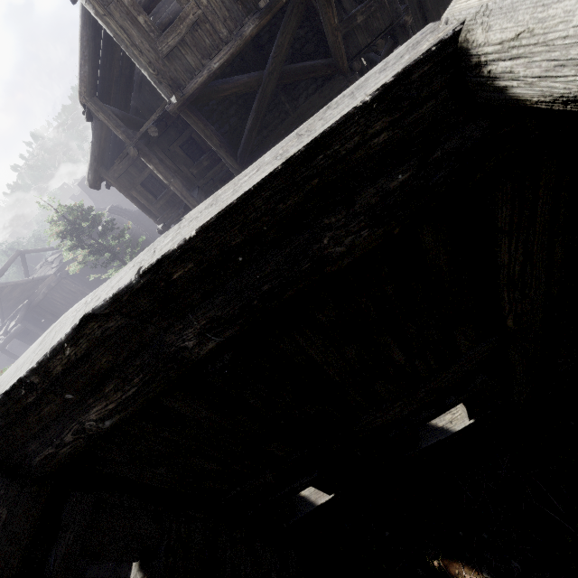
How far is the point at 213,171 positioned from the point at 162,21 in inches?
288

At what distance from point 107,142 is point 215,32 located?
8.20 m

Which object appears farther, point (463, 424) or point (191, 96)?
point (191, 96)

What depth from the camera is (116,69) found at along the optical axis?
11.2 metres

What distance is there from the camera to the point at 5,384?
6.35 ft

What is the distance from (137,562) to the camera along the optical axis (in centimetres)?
314

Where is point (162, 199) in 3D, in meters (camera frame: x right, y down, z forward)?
(-5.78, -4.10, 13.17)

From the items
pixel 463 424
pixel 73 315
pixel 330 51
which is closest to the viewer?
pixel 73 315

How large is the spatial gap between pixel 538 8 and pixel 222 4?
27.5 ft

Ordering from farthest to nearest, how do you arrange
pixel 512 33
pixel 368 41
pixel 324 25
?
pixel 368 41, pixel 324 25, pixel 512 33

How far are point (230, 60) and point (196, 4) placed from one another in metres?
1.20

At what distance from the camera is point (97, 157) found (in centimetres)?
1168

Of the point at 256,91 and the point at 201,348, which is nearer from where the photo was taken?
the point at 201,348

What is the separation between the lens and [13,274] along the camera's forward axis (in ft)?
139

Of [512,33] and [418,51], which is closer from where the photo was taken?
[512,33]

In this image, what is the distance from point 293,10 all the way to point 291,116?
2943mm

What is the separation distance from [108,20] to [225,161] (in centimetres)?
457

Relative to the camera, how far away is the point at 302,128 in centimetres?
161

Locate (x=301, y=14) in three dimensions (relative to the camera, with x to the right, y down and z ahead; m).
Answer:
(0.31, -6.98, 7.36)

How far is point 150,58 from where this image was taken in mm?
6977

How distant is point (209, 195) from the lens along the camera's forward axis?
1820cm

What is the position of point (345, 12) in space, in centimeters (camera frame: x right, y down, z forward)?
(221, -1086, 1134)

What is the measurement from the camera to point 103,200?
43625 mm
